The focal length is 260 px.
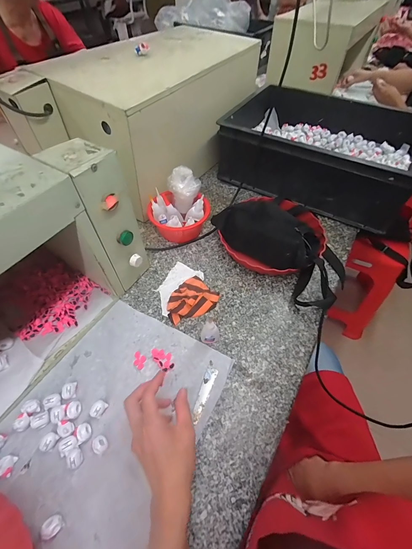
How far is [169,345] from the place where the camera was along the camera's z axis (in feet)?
1.628

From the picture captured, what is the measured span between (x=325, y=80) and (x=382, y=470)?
50.17 inches

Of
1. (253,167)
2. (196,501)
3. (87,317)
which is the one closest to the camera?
(196,501)

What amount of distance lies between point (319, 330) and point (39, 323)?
0.548 meters

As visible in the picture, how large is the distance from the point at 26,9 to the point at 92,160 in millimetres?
1153

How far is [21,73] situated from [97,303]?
0.501m

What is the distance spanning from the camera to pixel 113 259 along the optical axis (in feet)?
1.590

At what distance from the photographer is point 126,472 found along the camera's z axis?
386 mm

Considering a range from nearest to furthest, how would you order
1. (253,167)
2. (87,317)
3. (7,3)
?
(87,317) → (253,167) → (7,3)

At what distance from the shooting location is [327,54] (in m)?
0.974

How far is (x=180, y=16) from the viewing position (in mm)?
1459

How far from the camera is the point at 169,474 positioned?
0.910ft

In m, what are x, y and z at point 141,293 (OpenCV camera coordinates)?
(-0.143, 0.041, 0.569)

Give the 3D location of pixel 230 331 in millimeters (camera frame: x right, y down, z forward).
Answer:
(49, 115, 515)

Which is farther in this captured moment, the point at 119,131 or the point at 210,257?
the point at 210,257

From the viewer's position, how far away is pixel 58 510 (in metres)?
0.355

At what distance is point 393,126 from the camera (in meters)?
0.771

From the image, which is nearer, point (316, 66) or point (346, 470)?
point (346, 470)

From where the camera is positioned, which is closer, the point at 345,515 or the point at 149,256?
the point at 345,515

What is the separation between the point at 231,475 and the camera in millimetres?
381

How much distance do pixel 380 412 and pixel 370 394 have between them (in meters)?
0.073

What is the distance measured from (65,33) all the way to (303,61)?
98.4 centimetres

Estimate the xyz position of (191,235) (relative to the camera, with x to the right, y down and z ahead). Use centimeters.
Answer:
(-3.6, -9.7, 63.6)
